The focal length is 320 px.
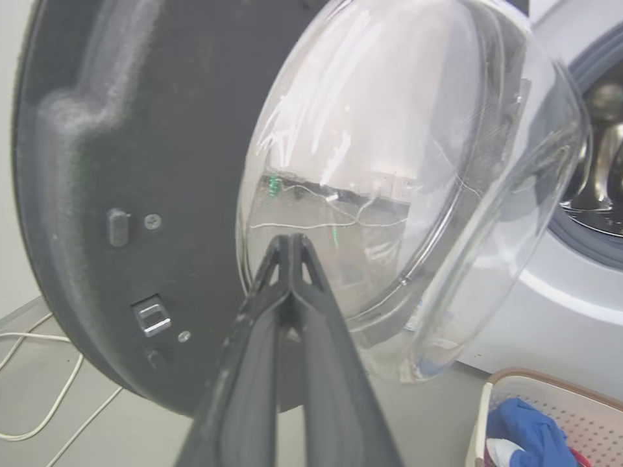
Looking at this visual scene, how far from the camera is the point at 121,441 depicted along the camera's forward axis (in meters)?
0.536

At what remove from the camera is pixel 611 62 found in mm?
354

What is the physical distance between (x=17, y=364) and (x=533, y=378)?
99.1cm

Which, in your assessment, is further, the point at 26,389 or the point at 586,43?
the point at 26,389

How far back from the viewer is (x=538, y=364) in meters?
0.563

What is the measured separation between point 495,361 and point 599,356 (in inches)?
6.16

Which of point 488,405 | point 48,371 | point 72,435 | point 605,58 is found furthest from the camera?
point 48,371

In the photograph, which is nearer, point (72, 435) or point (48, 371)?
point (72, 435)

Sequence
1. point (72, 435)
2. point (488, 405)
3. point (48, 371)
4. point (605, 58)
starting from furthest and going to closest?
point (48, 371)
point (72, 435)
point (488, 405)
point (605, 58)

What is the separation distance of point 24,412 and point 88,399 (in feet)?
0.378

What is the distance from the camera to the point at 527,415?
423mm

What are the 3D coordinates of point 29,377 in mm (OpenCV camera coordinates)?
(-589, 302, 619)

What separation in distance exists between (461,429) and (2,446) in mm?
803

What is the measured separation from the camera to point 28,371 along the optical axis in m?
0.629

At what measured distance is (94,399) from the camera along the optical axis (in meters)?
0.594

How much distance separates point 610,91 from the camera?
0.629m

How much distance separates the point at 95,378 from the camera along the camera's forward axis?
63.7 centimetres

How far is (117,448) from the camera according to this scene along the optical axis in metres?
0.526

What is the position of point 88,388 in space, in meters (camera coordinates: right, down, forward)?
(-0.451, 0.315, 0.614)

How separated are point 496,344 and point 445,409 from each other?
15.1 centimetres

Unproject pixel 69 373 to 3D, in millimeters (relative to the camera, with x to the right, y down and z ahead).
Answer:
(-510, 296, 634)

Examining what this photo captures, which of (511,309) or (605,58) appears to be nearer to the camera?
(605,58)

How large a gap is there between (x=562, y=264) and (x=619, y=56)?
28.3 centimetres
